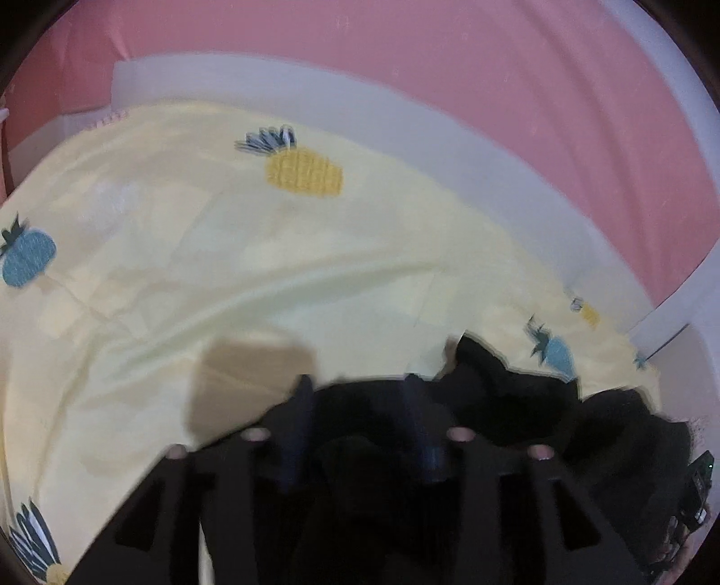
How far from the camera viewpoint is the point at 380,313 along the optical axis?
0.960 feet

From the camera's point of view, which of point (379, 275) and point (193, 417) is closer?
point (193, 417)

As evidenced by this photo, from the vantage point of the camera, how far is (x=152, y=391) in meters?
0.170

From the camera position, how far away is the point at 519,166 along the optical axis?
0.365m

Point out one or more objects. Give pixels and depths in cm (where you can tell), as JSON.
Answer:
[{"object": "pale yellow pineapple-print sheet", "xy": [225, 252], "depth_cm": 26.2}, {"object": "black garment", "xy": [509, 387]}, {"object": "white band", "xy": [450, 144]}]

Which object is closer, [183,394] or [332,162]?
[183,394]

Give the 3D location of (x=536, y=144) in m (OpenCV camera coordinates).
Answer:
(0.297, -0.275, 0.326)

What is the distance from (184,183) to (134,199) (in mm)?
71

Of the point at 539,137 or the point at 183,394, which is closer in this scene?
the point at 183,394

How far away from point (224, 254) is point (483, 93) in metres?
0.423

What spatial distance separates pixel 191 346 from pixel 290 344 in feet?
0.290

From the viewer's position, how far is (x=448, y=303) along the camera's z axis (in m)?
0.340

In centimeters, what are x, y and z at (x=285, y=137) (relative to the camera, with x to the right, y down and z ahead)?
(-11.5, -28.1, 37.9)

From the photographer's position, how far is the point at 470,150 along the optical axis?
0.368 metres

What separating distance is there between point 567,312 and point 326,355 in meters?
0.531

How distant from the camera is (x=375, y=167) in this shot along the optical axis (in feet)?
1.358

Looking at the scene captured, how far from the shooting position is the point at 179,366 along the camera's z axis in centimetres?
19.1

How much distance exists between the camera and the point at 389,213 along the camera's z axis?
375mm
